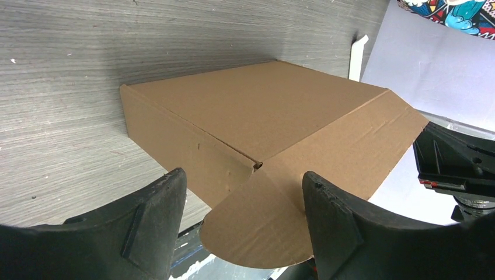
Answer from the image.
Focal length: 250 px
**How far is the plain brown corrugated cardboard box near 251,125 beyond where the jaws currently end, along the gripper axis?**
The plain brown corrugated cardboard box near 251,125: 2.0 inches.

